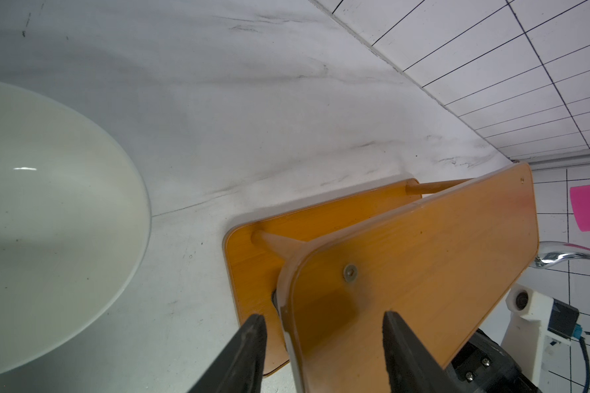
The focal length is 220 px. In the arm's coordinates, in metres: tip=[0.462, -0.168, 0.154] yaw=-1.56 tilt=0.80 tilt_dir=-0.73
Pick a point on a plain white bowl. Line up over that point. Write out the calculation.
Plain white bowl: at (70, 209)
Spot straight below the gripper: (318, 321)
Error right in the image: about -0.107 m
Error up in the image: about 0.047 m
Image right, in the arm's axes = (cos(yaw), sin(yaw)) = (cos(-1.56), sin(-1.56)) = (0.011, -1.000)
Image up, in the arm's axes = (-sin(yaw), cos(yaw)) = (1.000, 0.011)
Move = error right * image right + error up * image up = -0.107 * (0.011, -1.000) + 0.047 * (1.000, 0.011) = (0.046, 0.108) m
Goal = tip + move = (0.462, -0.168) + (0.046, 0.108) = (0.508, -0.060) m
Length of the move = sqrt(0.046^2 + 0.108^2) = 0.117 m
Lined up before the move (within 0.02 m)? 0.117 >= 0.02, so no
